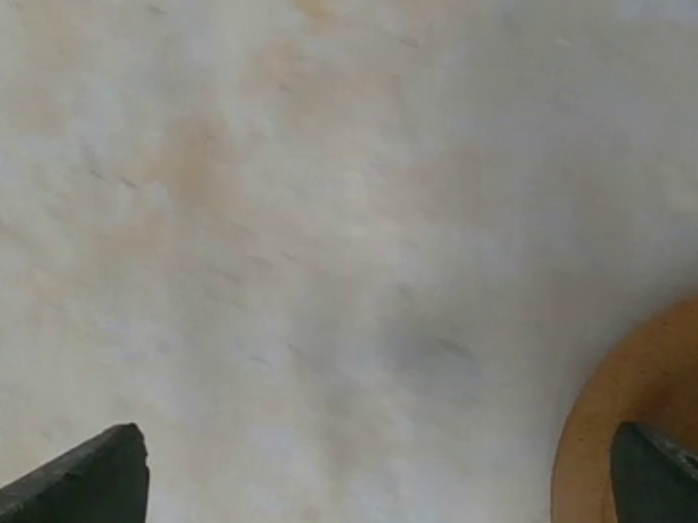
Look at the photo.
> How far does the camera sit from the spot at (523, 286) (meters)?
0.159 m from the camera.
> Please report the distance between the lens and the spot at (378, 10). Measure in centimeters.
Roughly 16.7 cm from the viewpoint.
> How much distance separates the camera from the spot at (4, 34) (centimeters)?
I'd estimate 21.8 cm.
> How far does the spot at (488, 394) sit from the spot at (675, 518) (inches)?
Best guess: 2.2 in.
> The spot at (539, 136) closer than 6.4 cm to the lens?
No.
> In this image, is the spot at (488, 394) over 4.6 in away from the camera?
Yes.
